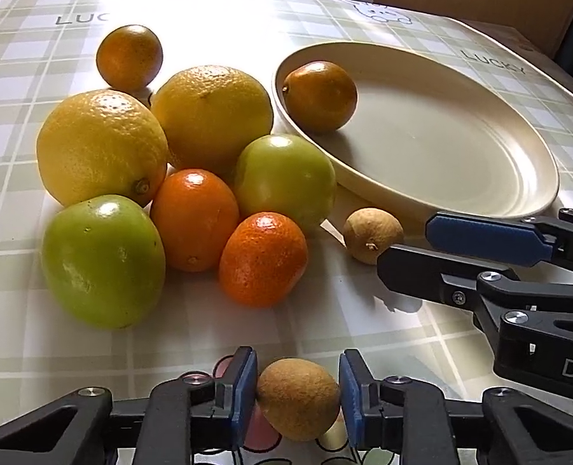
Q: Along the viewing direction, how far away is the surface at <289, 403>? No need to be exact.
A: Around 0.13 meters.
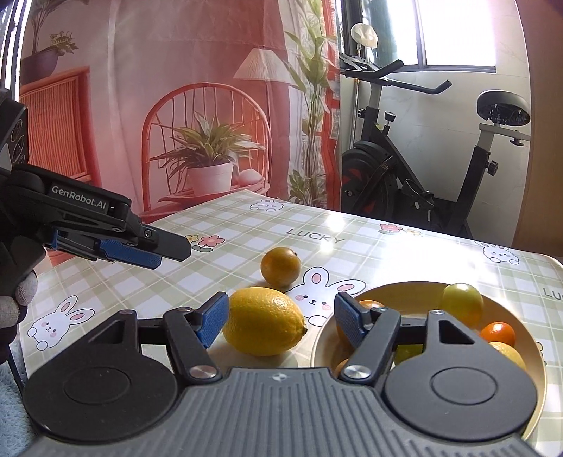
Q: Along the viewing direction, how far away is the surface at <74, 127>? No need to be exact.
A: Around 0.46 meters.
